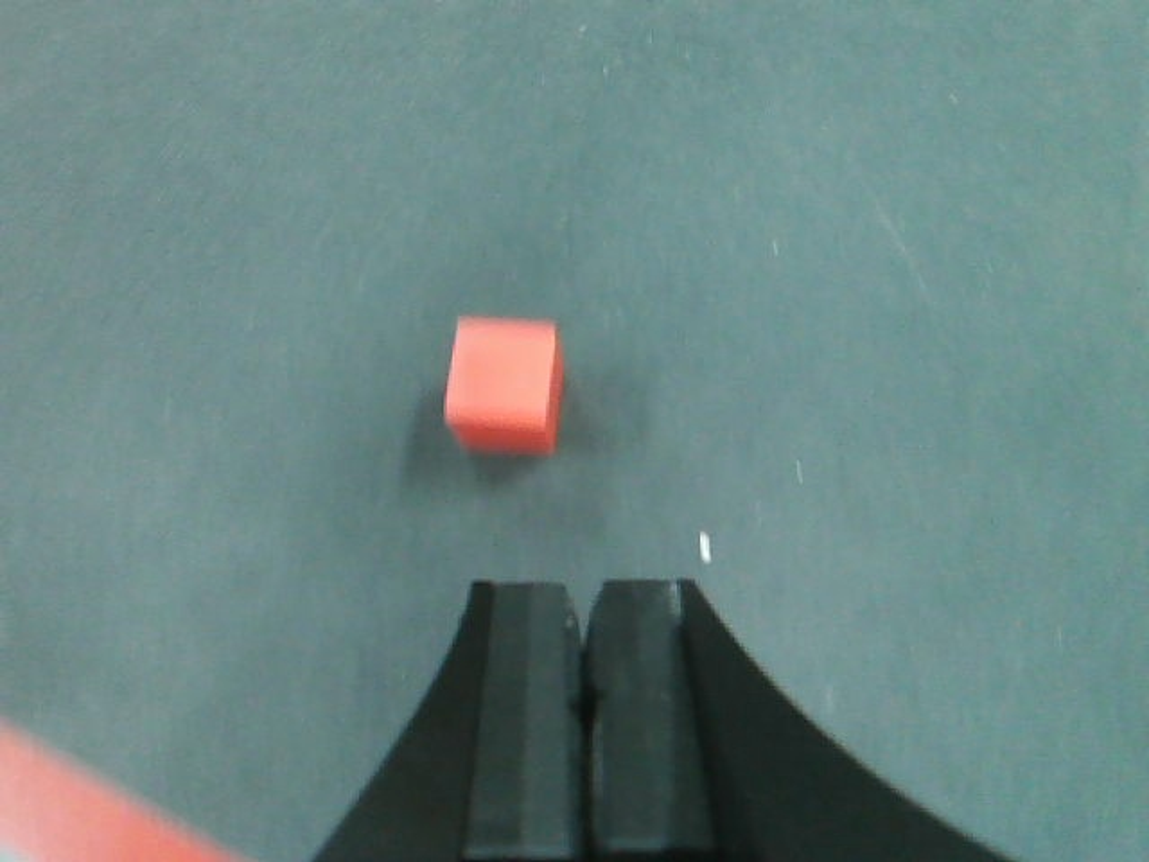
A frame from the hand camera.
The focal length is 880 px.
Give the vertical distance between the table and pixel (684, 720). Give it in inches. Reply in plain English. Its height is 8.5 inches.
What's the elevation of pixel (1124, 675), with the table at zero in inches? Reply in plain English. Its height is 0.0 inches.
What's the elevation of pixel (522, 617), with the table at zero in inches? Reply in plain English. It's 8.2 inches up.
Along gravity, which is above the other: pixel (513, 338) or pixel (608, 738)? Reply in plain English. Pixel (608, 738) is higher.
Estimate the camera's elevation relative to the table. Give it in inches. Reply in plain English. The camera is at 12.3 inches.
